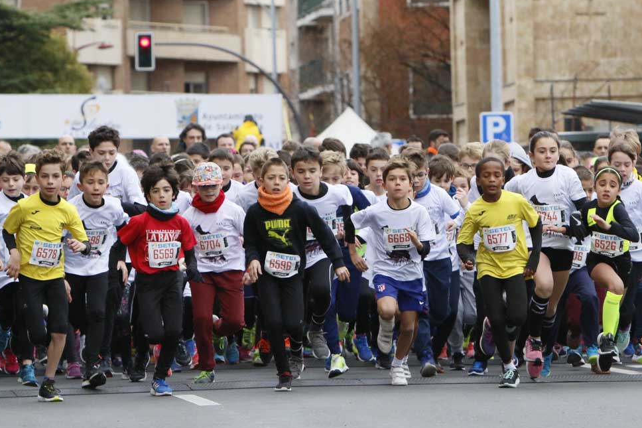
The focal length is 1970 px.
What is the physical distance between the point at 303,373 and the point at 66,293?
261 centimetres

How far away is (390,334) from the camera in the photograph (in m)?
15.5

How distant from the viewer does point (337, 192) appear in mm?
16004

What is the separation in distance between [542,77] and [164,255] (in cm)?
3657

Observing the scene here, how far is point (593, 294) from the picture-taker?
49.3 ft

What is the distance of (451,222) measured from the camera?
15.9 m

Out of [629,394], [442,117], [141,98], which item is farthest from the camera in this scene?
[442,117]

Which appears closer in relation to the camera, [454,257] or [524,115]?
[454,257]

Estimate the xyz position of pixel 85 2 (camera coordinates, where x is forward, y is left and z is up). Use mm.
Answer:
(68423, 8126, 7317)

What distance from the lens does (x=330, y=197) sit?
16.0m

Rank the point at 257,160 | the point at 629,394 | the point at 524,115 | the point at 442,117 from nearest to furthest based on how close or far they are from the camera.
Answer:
the point at 629,394 → the point at 257,160 → the point at 524,115 → the point at 442,117

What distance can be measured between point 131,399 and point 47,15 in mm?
54288

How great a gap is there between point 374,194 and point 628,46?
33923 millimetres

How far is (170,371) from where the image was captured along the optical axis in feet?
54.0

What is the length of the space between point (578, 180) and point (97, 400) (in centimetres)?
400

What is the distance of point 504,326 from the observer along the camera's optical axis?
14.3 meters

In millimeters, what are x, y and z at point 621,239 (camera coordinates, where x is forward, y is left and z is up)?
(15360, -2349, -203)

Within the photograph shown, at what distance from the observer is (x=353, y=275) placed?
17.2 meters

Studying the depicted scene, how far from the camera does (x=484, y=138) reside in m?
30.3

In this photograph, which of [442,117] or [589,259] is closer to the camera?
[589,259]

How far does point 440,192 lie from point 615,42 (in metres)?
34.6

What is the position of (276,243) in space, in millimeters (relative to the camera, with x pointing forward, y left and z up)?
(14402, 327, -218)
